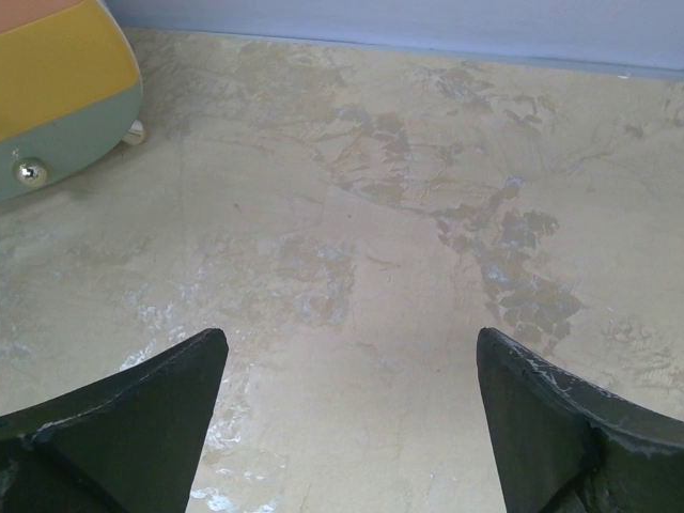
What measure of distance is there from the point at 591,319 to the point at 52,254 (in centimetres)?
50.7

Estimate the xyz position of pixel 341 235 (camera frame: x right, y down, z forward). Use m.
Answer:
(0.000, -0.020, 0.443)

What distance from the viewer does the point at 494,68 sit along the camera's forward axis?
1.625 ft

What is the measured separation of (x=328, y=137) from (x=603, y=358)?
1.139 ft

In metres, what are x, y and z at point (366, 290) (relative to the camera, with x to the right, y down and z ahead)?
(0.023, 0.032, 0.432)

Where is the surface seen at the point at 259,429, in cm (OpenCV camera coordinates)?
(-7.1, 14.9, 40.0)

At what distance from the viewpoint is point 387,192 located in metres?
0.456

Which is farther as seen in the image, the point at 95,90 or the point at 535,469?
the point at 95,90

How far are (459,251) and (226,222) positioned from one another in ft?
0.737

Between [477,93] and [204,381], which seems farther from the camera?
[477,93]

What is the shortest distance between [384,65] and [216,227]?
24.4 cm

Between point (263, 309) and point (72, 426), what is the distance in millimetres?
351

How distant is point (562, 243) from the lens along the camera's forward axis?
452 millimetres

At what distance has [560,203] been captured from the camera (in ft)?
1.515

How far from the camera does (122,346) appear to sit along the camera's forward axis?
1.348 ft

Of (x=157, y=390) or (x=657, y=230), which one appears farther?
(x=657, y=230)

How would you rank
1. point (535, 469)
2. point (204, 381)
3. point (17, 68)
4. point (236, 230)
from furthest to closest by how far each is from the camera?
point (236, 230) > point (17, 68) > point (204, 381) > point (535, 469)

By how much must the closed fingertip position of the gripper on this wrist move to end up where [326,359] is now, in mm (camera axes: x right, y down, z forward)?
(-17, 67, 267)

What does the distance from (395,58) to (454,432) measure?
1.260 ft

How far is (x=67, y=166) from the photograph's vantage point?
0.409 m

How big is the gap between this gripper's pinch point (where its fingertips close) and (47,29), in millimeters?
282

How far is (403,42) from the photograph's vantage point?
0.493 metres

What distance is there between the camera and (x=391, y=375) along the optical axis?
0.415 m

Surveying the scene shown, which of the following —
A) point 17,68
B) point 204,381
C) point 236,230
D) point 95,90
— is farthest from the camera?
point 236,230

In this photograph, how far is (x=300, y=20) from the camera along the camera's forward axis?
1.563ft

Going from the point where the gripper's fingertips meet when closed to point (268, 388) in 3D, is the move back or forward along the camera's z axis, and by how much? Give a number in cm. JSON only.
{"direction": "forward", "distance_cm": 26.0}

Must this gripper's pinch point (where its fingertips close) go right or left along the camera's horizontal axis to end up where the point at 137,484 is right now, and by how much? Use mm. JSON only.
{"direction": "left", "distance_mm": 44}
